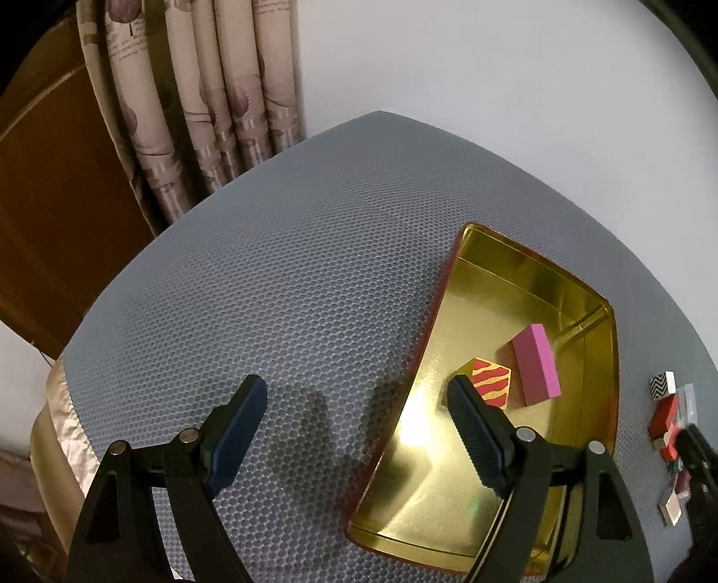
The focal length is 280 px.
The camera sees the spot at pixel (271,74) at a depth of 38.0 cm.
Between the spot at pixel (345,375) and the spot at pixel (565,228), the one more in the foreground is the spot at pixel (345,375).
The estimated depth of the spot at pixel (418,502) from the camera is 13.2 cm.
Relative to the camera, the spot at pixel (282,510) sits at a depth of 12.6 cm.
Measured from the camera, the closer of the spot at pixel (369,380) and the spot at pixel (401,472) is the spot at pixel (401,472).
